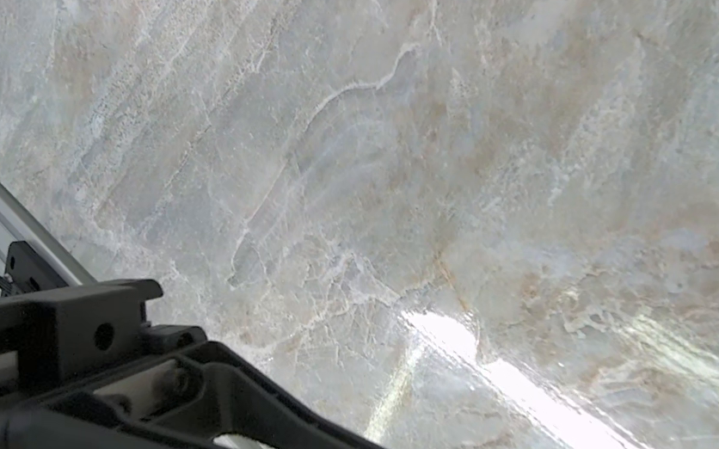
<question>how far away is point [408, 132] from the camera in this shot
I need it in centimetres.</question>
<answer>It's roughly 27.3 cm from the lens.</answer>
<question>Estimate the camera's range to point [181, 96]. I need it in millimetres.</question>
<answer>Its depth is about 356 mm.</answer>
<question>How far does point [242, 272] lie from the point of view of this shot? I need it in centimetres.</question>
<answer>33.9 cm or so.</answer>
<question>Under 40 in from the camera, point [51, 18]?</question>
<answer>yes</answer>
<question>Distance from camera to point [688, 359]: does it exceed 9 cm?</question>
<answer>yes</answer>
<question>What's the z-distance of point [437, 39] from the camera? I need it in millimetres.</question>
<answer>Roughly 262 mm.</answer>
